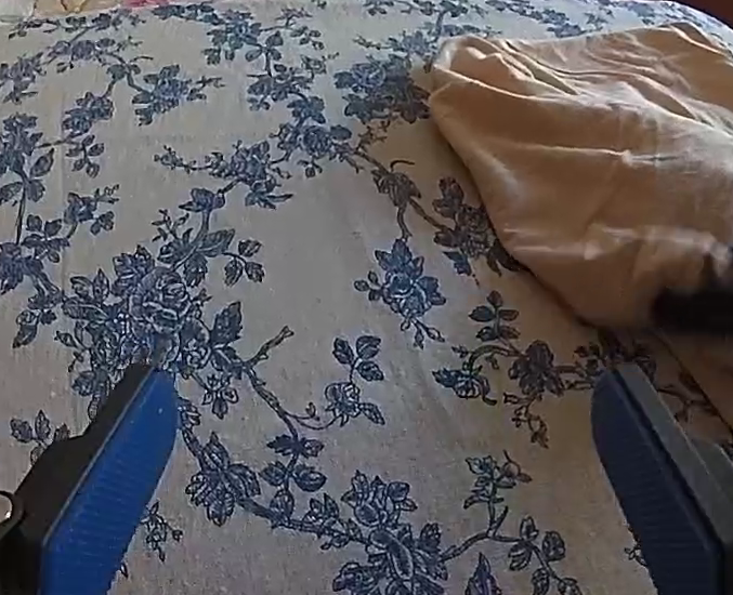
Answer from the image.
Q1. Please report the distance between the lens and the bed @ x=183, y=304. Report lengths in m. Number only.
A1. 0.222

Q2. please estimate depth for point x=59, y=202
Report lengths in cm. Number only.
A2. 24.7

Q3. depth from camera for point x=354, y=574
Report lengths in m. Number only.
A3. 0.168

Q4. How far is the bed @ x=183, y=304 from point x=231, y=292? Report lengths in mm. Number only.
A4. 17

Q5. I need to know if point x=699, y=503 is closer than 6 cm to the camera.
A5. nope

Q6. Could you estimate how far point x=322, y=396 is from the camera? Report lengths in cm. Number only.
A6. 20.5

